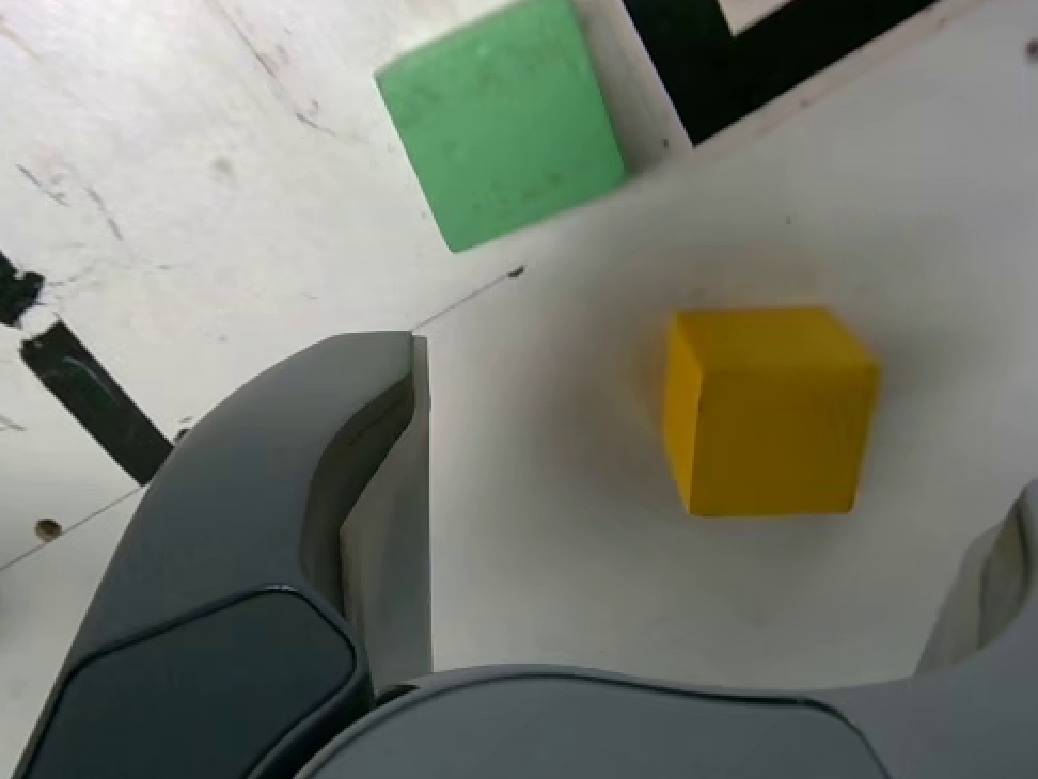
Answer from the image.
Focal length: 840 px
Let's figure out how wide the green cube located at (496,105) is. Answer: About 4.0 cm
